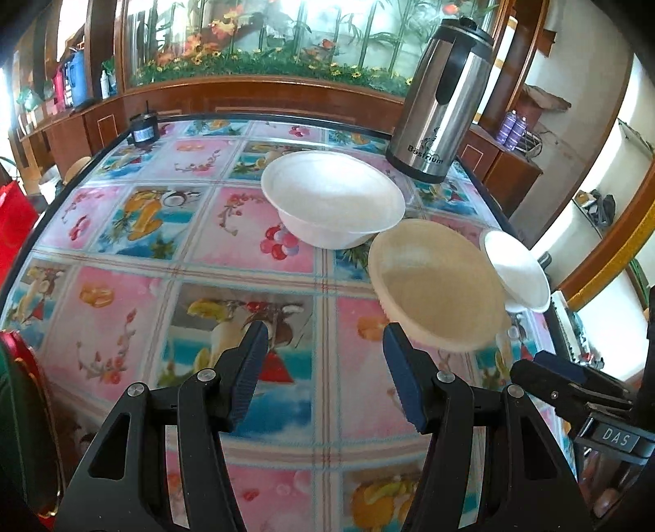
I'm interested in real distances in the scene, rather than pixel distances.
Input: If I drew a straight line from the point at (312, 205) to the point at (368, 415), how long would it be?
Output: Around 23.2 centimetres
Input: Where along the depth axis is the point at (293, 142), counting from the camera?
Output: Around 40.0 centimetres
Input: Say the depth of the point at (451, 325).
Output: Around 22.7 centimetres
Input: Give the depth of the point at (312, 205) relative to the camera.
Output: Around 29.6 centimetres
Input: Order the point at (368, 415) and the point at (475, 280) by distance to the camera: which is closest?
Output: The point at (368, 415)
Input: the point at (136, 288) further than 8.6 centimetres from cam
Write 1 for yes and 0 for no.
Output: 1
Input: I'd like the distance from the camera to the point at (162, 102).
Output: Around 82.4 centimetres
